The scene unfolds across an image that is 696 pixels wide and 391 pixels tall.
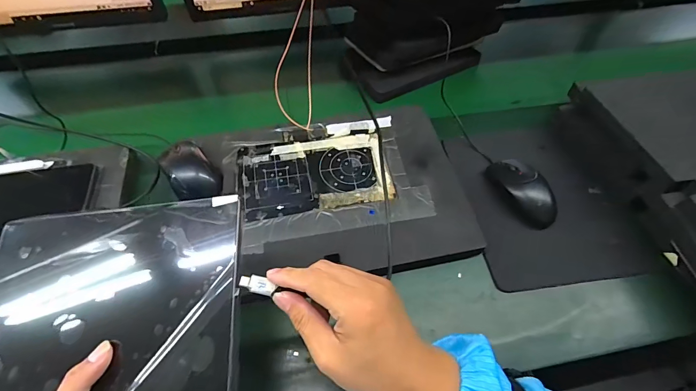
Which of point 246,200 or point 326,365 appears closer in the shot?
point 326,365

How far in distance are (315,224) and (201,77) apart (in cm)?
53.7

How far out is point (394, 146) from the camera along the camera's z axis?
51.7 centimetres

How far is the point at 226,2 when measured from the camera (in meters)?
0.680

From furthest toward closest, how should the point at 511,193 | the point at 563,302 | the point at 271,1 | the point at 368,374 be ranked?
the point at 271,1 → the point at 511,193 → the point at 563,302 → the point at 368,374

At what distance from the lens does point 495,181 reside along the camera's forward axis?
0.501 meters

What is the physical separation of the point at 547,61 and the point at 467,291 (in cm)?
57.4

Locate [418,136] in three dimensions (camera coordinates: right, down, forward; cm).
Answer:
(10.6, -8.9, 52.3)

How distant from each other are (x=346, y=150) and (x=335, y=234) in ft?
0.450

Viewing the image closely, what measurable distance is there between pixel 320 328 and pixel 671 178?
0.466 meters

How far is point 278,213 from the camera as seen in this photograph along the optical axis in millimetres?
458

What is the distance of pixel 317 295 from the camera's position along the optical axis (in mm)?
257

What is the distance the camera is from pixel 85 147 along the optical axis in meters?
0.506

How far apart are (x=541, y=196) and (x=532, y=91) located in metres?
0.269

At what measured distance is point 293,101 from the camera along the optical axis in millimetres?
651

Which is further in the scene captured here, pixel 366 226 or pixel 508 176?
pixel 508 176

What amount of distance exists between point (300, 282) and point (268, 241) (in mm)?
181

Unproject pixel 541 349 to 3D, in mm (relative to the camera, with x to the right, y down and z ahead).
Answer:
(220, 175, 394)

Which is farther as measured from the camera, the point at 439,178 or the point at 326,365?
the point at 439,178

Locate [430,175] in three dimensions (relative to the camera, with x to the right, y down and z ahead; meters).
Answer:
(0.115, -0.028, 0.488)

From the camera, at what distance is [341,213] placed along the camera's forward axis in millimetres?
460

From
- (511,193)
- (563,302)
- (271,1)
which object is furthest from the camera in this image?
(271,1)

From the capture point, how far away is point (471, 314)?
412 mm
